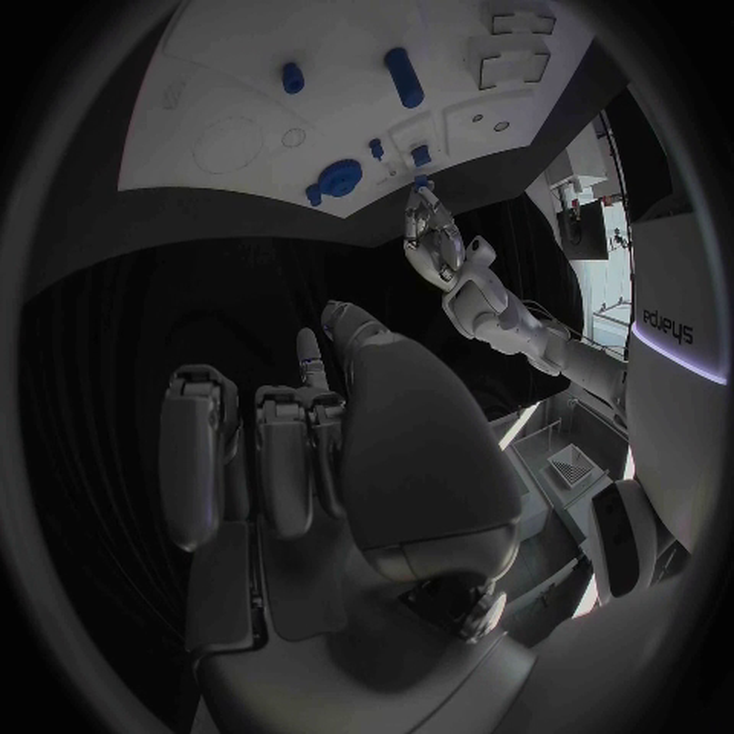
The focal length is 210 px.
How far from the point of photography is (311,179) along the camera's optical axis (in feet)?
0.740

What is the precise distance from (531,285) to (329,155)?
5.106 feet

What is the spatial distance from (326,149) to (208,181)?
5.08 inches

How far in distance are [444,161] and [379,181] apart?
11.2 cm

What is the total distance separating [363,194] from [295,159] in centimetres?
18.3

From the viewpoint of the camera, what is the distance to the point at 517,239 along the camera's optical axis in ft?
3.446

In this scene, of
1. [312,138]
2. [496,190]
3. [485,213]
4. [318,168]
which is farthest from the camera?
[485,213]

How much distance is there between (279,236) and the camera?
366 millimetres

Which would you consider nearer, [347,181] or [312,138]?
[312,138]

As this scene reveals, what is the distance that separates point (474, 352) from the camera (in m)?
1.079

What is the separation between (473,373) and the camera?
1.106 metres

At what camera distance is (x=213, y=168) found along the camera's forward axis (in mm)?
128

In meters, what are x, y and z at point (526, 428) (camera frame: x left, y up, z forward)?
(-2.108, -0.656, 2.100)

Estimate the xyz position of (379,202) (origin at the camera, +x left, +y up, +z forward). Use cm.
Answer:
(-3.7, 27.9, 38.7)

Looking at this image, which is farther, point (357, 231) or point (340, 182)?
point (357, 231)

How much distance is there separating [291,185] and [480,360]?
3.888ft

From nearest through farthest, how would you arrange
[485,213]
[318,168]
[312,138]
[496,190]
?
[312,138], [318,168], [496,190], [485,213]

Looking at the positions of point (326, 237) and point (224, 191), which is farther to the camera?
point (326, 237)

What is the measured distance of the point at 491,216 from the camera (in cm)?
101.2

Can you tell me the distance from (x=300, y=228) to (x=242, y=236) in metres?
0.127

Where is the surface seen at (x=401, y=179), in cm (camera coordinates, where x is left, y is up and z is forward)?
(-6.9, 26.4, 30.5)

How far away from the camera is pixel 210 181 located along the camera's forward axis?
140mm

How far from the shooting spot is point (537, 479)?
184.7 centimetres
